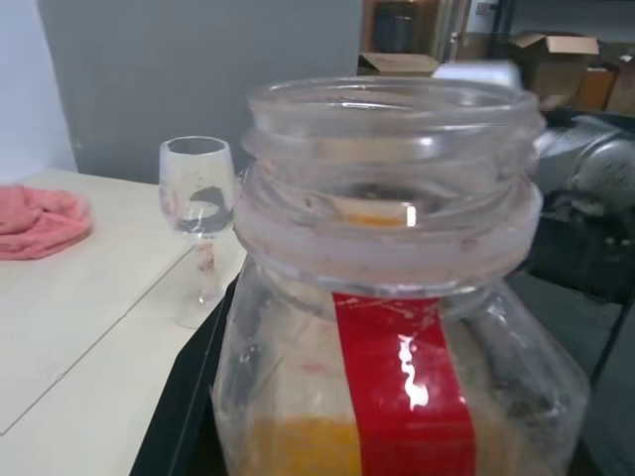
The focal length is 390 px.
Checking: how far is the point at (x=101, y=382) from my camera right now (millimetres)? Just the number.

318

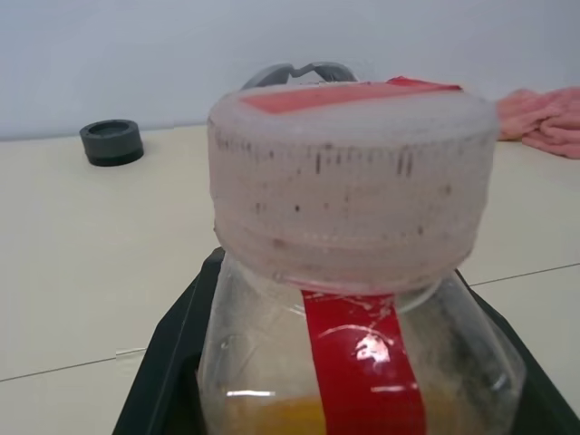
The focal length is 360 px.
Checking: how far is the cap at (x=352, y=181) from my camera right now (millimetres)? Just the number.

81

